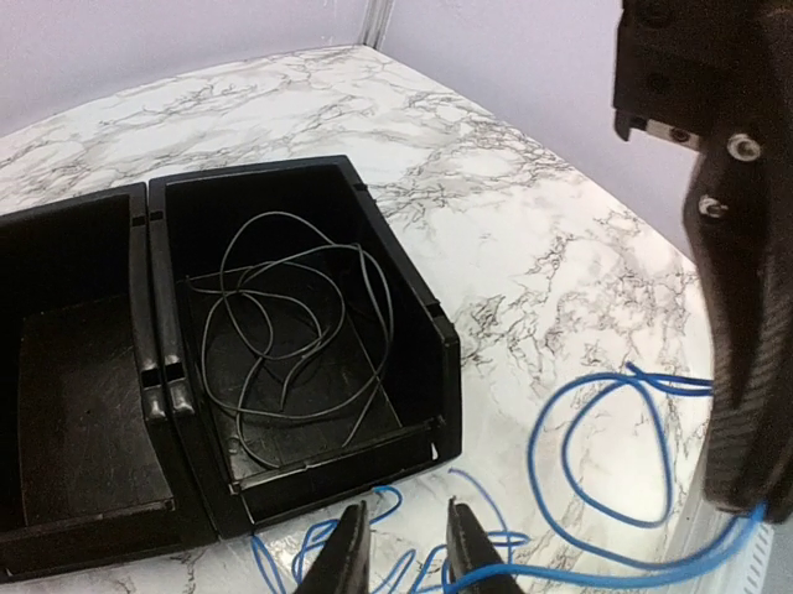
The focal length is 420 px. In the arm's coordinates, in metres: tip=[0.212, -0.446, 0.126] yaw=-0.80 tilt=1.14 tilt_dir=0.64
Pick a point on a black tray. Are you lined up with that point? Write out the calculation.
Black tray: pixel (409, 432)
Going straight down, the gripper lands at: (347, 558)
Error right in the picture ≈ 0.020 m
Error up in the picture ≈ 0.053 m
Picture right, in the arm's axes = (cos(yaw), sin(yaw)) = (cos(-0.80), sin(-0.80)) = (0.697, -0.717)
Picture up, in the arm's axes = (-sin(yaw), cos(yaw)) = (0.717, 0.697)
Move = error right · picture right + error up · picture up = 0.020 · (0.697, -0.717) + 0.053 · (0.717, 0.697) = (0.052, 0.023) m
Target = tip + move = (0.212, -0.446) + (0.052, 0.023) = (0.264, -0.423) m
Distance to move = √(0.052² + 0.023²) = 0.057 m
Lined up (within 0.02 m)? 0.057 ≥ 0.02, so no
